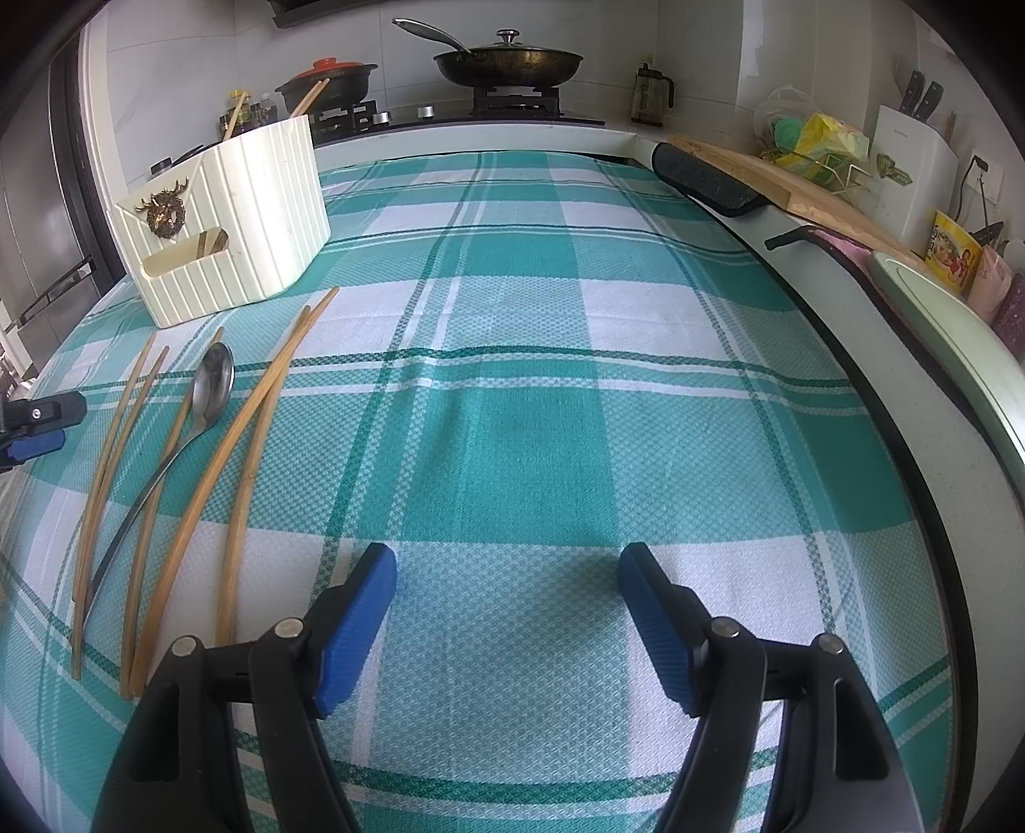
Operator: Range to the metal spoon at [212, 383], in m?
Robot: 0.153
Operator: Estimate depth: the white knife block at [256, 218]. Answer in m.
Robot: 0.189
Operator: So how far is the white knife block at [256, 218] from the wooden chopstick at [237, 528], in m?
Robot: 0.201
